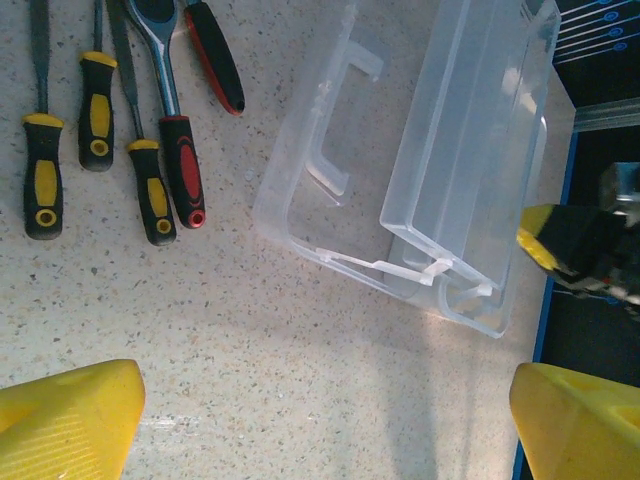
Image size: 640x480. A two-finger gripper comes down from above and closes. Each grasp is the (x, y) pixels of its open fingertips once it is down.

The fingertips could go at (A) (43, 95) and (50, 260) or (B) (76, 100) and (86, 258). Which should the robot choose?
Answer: A

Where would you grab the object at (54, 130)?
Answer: [[45, 254], [46, 102]]

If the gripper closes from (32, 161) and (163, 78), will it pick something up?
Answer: No

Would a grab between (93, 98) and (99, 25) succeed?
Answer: No

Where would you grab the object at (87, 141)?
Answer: [[99, 194], [107, 37]]

